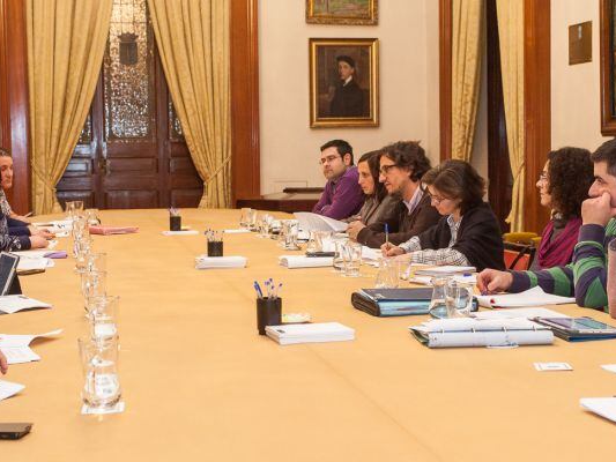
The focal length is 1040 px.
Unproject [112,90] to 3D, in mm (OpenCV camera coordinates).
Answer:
(-2073, -1491, 11115)

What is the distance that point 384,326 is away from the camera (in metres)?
3.23

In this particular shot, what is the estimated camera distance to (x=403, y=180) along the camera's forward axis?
21.8ft

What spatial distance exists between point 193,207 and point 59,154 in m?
1.55

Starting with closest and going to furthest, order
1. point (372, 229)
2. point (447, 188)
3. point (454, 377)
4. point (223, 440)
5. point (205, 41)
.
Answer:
1. point (223, 440)
2. point (454, 377)
3. point (447, 188)
4. point (372, 229)
5. point (205, 41)

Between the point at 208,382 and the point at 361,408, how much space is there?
0.45 m

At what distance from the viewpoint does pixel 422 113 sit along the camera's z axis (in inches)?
453

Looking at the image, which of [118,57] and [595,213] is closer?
[595,213]

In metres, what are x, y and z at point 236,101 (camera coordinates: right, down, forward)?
(-0.76, -1.38, 11.12)

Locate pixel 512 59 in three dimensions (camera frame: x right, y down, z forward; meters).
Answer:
(1.77, -1.49, 9.01)

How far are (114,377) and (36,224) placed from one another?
6.24 meters

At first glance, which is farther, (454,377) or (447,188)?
(447,188)

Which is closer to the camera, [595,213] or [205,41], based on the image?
[595,213]

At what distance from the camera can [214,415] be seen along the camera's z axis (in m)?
2.19

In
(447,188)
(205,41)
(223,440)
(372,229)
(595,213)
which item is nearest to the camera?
(223,440)

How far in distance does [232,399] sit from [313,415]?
231 mm

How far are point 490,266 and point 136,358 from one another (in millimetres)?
2613

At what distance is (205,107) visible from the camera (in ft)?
36.4

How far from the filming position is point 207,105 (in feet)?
36.3

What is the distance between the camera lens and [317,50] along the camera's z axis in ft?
36.4

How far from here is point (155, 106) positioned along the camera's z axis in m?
11.2

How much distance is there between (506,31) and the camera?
29.9 ft

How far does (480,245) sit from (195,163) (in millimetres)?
6588
